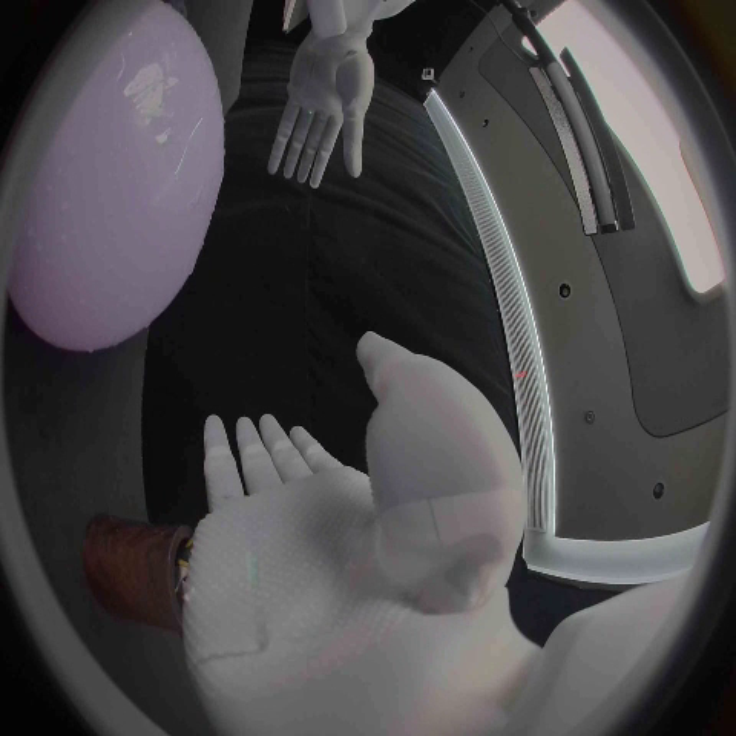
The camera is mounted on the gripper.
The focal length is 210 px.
how far away is the point at (377,172) from the camera in this shot
Use cm. Number only.
=> 98.1
Give me the range from the camera to the point at (407,172). Use cm. Number only.
=> 112.3
Distance of the point at (354,212) from the lens? Use cm. Number only.
=> 83.6
Say the depth of the point at (437,324). Use cm. Number only.
=> 95.3
Compare the point at (377,285) with the point at (506,333): which one is closer to the camera?
=> point at (377,285)
What's the 3D distance the point at (437,324) to the point at (354,212)? Use cm. Number only.
=> 57.1
If you measured straight from the point at (377,285) to the point at (200,400) with a ruler, what would you get? Use cm. Number only.
=> 70.6
How far off is the point at (506,333) from the point at (407,172)? Use cm. Number only.
=> 110.2
